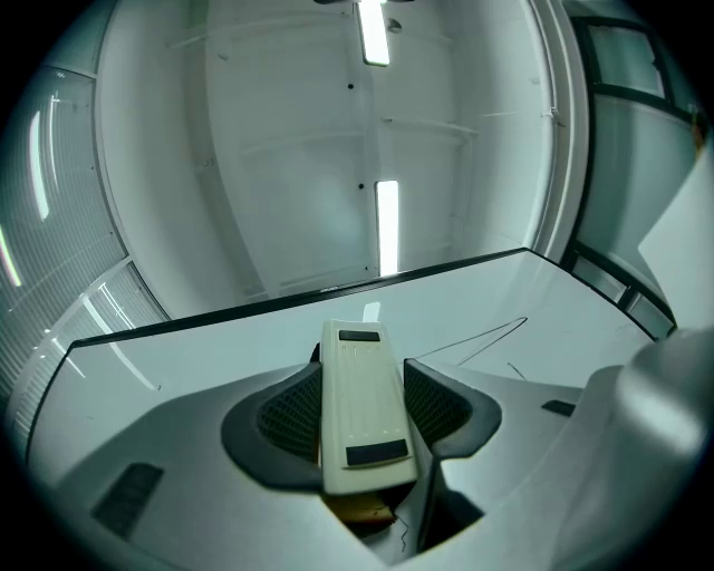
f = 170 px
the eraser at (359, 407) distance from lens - 3.2 in
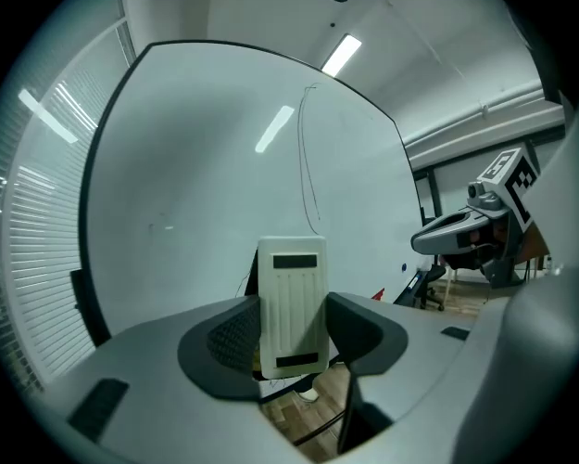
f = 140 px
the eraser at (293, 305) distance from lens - 3.6 in
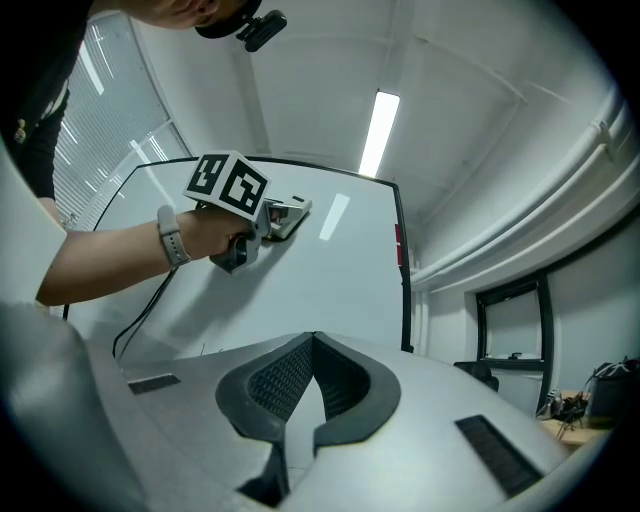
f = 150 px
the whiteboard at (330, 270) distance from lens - 11.4 in
